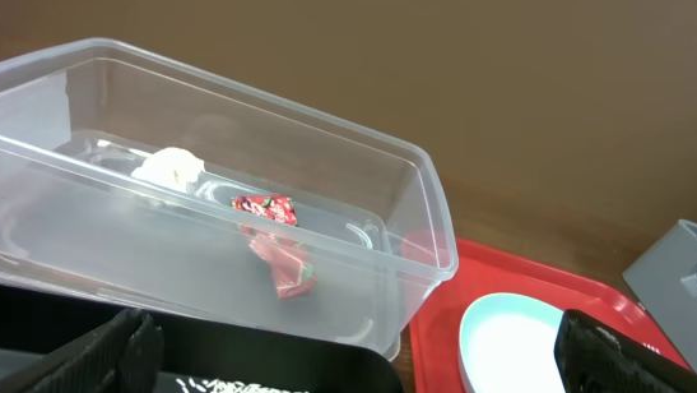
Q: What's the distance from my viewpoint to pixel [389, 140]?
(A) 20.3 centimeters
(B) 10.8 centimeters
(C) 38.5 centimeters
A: C
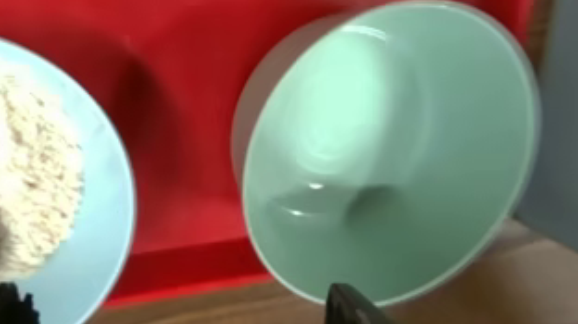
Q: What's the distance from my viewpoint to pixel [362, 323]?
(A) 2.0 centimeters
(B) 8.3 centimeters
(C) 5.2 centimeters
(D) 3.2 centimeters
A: B
